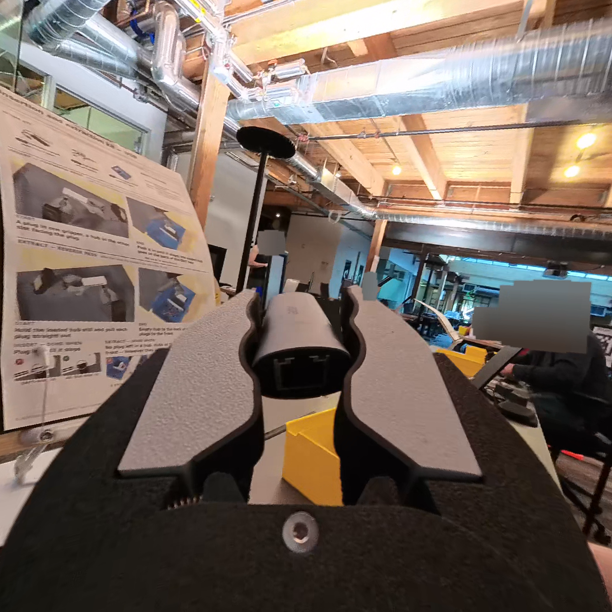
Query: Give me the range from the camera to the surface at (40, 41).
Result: About 248.1 cm from the camera.
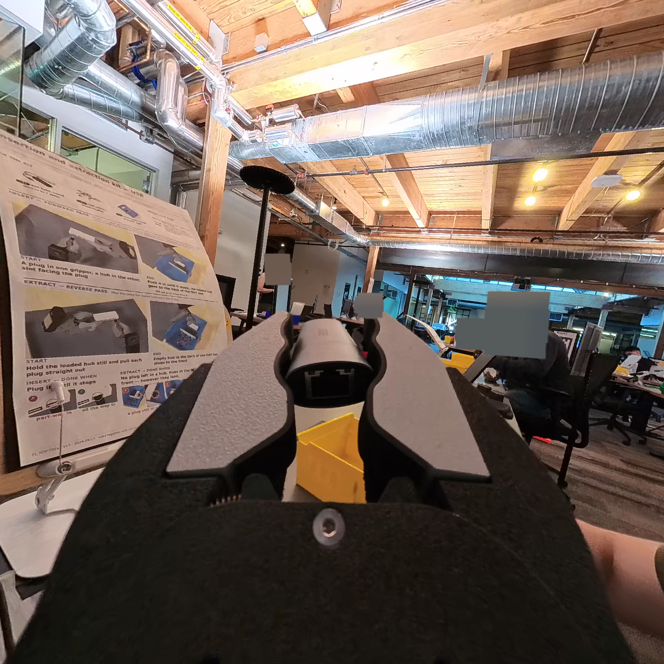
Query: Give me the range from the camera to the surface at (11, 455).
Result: About 28.1 cm from the camera.
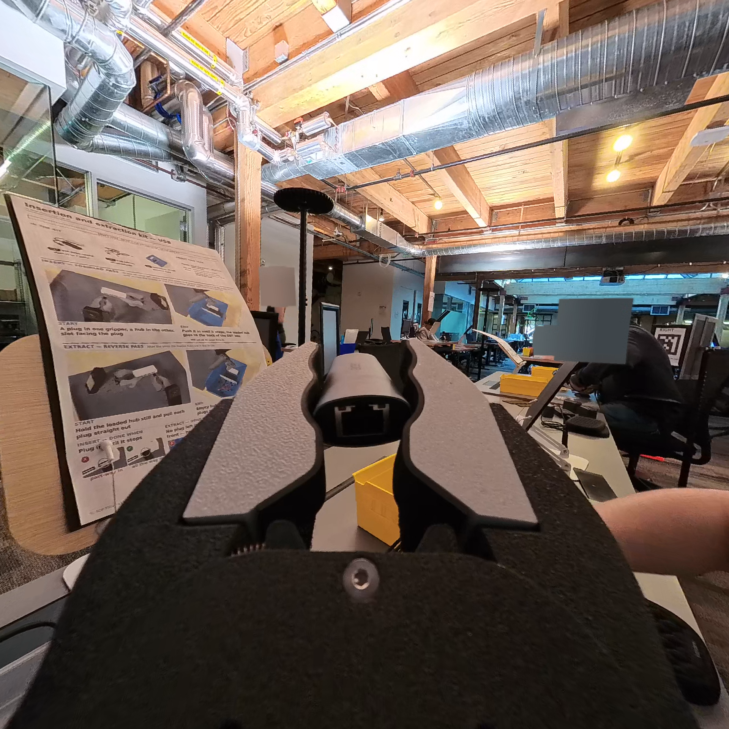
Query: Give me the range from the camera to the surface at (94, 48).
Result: About 182.6 cm from the camera.
